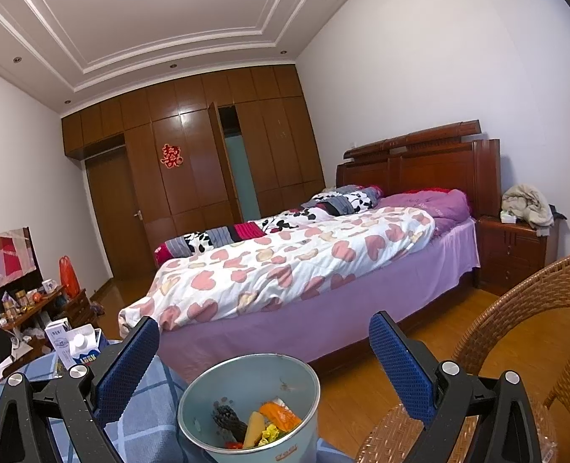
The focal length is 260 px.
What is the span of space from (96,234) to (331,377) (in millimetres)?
4075

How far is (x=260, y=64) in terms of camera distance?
343.4cm

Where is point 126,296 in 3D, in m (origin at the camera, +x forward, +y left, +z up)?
(2.797, 2.007, -0.817)

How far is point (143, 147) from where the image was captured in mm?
3025

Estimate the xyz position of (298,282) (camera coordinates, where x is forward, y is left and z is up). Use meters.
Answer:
(0.948, -0.050, -0.189)

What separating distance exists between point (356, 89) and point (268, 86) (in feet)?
5.009

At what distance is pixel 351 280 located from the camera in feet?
3.347

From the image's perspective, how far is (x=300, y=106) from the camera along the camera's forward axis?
3714mm

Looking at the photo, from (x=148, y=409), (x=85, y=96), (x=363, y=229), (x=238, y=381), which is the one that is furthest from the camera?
(x=85, y=96)

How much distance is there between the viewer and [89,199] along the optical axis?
10.809 feet

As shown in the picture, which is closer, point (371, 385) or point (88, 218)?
point (371, 385)

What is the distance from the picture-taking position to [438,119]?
172.8 cm

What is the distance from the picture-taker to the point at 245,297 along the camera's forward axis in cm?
90.2

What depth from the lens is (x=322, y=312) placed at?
98.9cm

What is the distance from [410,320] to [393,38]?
2351 mm

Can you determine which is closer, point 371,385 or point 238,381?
point 238,381

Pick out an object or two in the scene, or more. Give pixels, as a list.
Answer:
- wicker chair [545, 284]

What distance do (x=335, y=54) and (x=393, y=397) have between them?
3420mm
